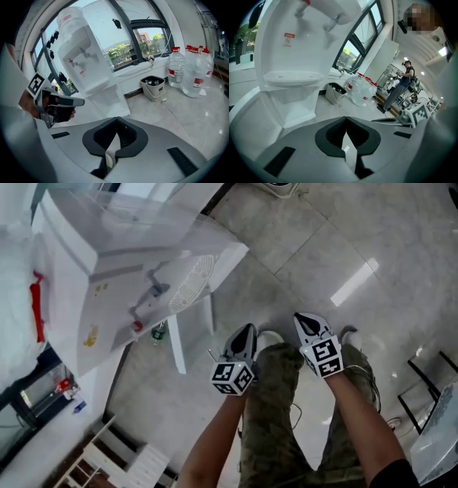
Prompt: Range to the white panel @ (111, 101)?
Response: Around 50.5 centimetres.

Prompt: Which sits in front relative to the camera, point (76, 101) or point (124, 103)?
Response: Going with point (76, 101).

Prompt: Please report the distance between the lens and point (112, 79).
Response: 35.3 centimetres or so.

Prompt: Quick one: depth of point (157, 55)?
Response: Looks like 75.2 centimetres.

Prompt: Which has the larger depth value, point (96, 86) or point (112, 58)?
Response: Point (112, 58) lies farther out.

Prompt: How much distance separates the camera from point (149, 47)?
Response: It's 74.5 centimetres away.

